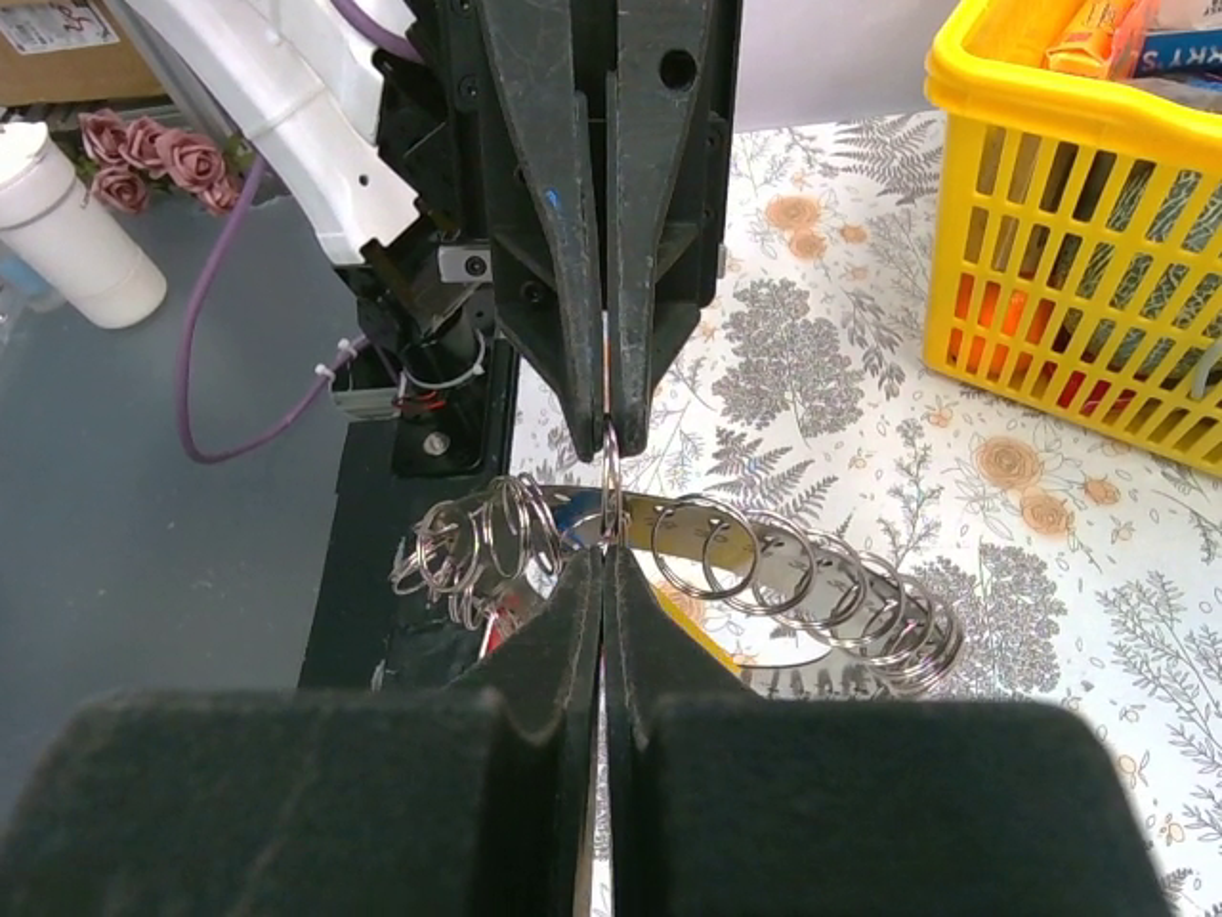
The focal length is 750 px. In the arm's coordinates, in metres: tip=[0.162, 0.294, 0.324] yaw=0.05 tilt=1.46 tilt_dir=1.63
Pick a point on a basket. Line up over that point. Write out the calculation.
Basket: pixel (1075, 300)
Spot straight below the gripper: (688, 818)
Error right in the image ≈ 0.229 m
Error up in the image ≈ 0.230 m
Image right, in the arm's axes = (cos(yaw), sin(yaw)) = (cos(0.05), sin(0.05)) = (0.999, 0.050)
Image up, in the arm's axes = (-sin(yaw), cos(yaw)) = (-0.050, 0.999)
Move = error right * image right + error up * image up = 0.229 * (0.999, 0.050) + 0.230 * (-0.050, 0.999) = (0.217, 0.241) m
Target = tip + move = (0.162, 0.294) + (0.217, 0.241) = (0.379, 0.535) m
Length of the move = sqrt(0.217^2 + 0.241^2) = 0.324 m
Lined up to begin with (within 0.02 m)? 0.324 >= 0.02, so no
